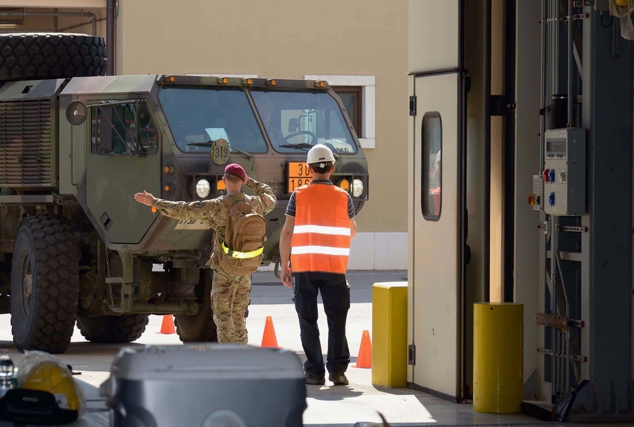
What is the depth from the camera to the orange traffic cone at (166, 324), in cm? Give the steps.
Edges: (167, 314), (167, 334)
Physical size across the view ≈ 20.8 cm
Size in pixels = 334 − 314 = 20 px
Focal length ≈ 2610 px
Depth = focal length × physical size / size in pixels = 2610 × 20.8 / 20 = 2714.4 cm
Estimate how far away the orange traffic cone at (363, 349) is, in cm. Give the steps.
Edges: (368, 330), (360, 368)
Physical size across the view ≈ 32.2 cm
Size in pixels = √((368 − 360)² + (368 − 330)²) = 39 px
Depth = focal length × physical size / size in pixels = 2610 × 32.2 / 39 = 2154.9 cm
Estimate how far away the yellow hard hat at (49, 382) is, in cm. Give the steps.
Edges: (18, 374), (82, 407)
Physical size across the view ≈ 23.9 cm
Size in pixels = √((82 − 18)² + (407 − 374)²) = 72 px
Depth = focal length × physical size / size in pixels = 2610 × 23.9 / 72 = 866.4 cm
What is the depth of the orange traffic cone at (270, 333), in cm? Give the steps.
Edges: (271, 316), (269, 347)
Physical size across the view ≈ 27.6 cm
Size in pixels = √((271 − 269)² + (347 − 316)²) = 31 px
Depth = focal length × physical size / size in pixels = 2610 × 27.6 / 31 = 2323.7 cm
